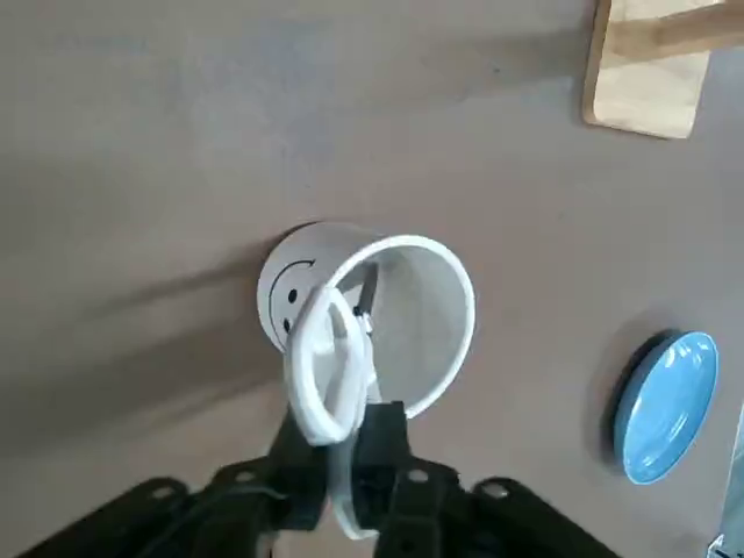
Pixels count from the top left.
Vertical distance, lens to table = 9.9 in.
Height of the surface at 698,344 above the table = 0.8 in.
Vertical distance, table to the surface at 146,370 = 0.0 in.
